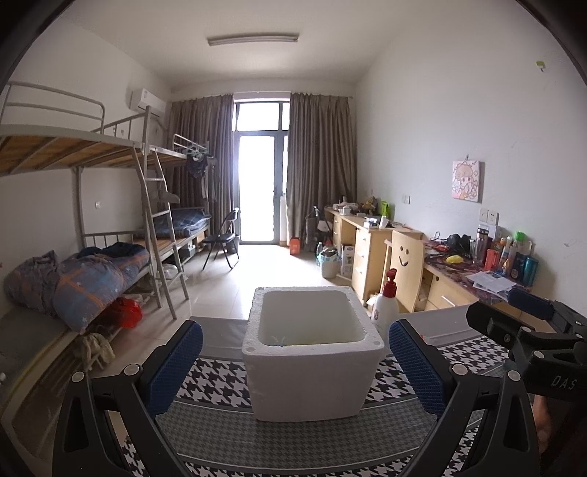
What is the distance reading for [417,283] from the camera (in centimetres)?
97.4

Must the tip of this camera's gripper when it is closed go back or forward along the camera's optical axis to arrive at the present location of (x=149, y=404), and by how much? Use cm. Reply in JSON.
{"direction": "back", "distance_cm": 7.8}

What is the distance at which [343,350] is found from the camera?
215 mm

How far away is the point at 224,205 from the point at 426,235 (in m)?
2.671

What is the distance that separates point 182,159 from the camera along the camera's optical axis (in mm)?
2110

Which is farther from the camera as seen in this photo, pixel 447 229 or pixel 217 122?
pixel 217 122

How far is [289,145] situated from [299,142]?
0.162m

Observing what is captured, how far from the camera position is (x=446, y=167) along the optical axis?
125.5cm

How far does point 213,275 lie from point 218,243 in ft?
2.027

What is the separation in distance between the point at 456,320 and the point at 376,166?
246.5cm

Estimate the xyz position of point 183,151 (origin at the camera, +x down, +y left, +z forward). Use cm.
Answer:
(-115.4, 122.8, 209.7)

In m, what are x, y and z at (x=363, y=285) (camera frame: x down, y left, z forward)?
(0.246, -0.570, 1.785)

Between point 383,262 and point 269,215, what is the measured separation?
2.203 m

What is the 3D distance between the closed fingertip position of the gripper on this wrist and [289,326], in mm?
232

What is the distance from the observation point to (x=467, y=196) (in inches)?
42.57

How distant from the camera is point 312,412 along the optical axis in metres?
0.246

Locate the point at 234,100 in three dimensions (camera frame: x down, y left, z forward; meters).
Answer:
(-2.394, 0.916, 2.801)

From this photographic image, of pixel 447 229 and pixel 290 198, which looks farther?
pixel 290 198

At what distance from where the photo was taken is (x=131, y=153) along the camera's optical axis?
1.226m

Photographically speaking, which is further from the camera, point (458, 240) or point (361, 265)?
point (361, 265)

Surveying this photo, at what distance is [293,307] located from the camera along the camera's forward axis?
0.347 m

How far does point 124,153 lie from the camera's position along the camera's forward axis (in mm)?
1257

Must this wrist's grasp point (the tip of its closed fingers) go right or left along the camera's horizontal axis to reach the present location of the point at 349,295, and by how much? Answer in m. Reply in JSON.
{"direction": "right", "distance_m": 0.085}

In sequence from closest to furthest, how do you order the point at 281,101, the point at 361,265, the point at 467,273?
the point at 467,273 → the point at 361,265 → the point at 281,101

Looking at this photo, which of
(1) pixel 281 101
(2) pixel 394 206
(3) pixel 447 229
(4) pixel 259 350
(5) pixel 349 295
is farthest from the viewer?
(1) pixel 281 101

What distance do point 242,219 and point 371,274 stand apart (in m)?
2.343

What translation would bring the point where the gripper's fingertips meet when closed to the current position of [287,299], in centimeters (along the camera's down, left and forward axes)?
(3.3, 1.0, 21.4)
